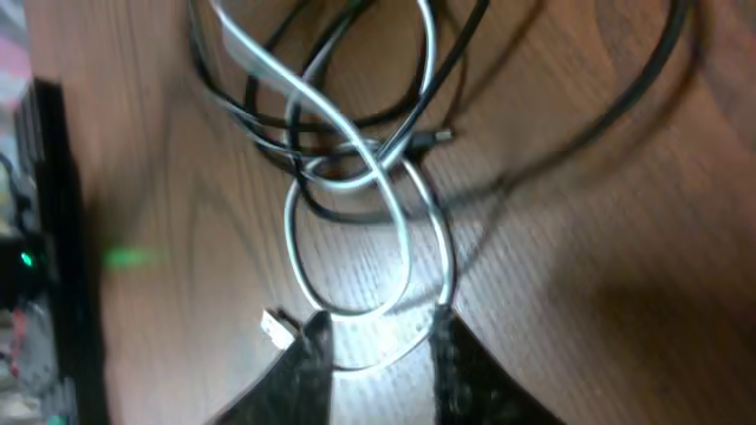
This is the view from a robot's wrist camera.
Query: what sideways move puts the gripper in line with the white plug @ (278,327) in meters? Return JSON. Positive means right.
Result: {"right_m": -0.052}
Query: Would the gripper still be short of the white plug @ (278,327) after advancing 0.05 m in the direction it points? Return JSON.
Result: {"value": true}
